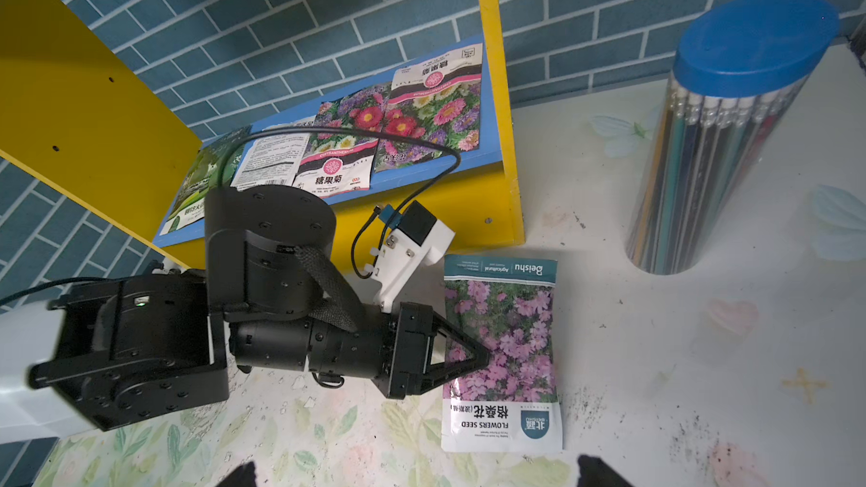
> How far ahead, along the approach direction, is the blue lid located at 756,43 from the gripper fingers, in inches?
6.4 inches
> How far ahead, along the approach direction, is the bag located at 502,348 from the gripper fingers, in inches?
7.4 inches
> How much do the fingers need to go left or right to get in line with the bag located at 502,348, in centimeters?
right: 8.5 centimeters
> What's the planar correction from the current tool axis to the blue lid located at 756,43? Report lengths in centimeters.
right: 19.6 centimeters, up: 12.3 centimeters
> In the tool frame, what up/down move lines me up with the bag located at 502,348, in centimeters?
down: 9.6 centimeters
